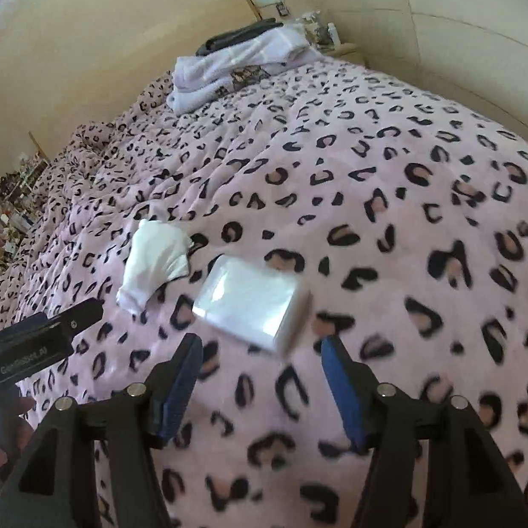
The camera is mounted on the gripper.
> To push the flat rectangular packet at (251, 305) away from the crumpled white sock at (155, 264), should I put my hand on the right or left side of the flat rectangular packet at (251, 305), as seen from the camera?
left
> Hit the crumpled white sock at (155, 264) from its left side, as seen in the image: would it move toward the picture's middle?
yes
